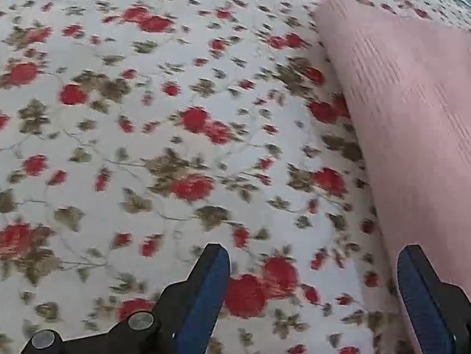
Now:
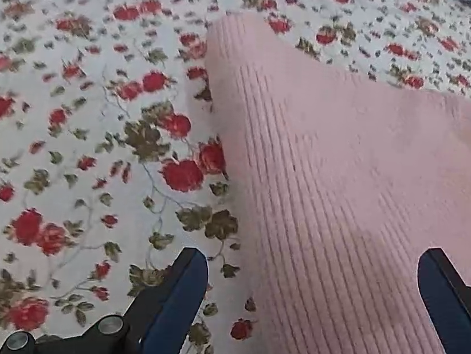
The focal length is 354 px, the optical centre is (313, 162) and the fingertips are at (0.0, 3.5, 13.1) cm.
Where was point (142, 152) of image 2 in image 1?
[292, 88]
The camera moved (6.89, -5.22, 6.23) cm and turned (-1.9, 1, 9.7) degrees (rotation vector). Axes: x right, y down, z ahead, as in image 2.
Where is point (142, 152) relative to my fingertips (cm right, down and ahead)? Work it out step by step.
In image 1: (292, 88)
Lens distortion: too large to triangulate
Depth ≈ 18.7 cm
Right of the camera ≈ -9.8 cm
Down from the camera ≈ -0.6 cm
Offset = (right, down, depth) - fingertips = (-9.8, -0.6, 18.7) - (0.0, 3.5, 13.1) = (-9.8, -4.1, 5.6) cm
Between the fingers? no
